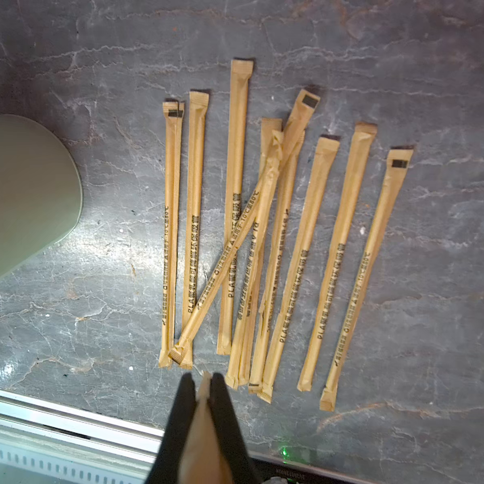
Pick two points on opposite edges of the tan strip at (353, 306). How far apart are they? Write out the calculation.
Real span ~ 24.1 cm
Edge pixels: (322, 409), (402, 148)
Apparent span = sqrt((402 - 322)**2 + (409 - 148)**2) = 273 px
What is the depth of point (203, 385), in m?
0.088
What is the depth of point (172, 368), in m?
0.291
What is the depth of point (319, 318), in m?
0.248
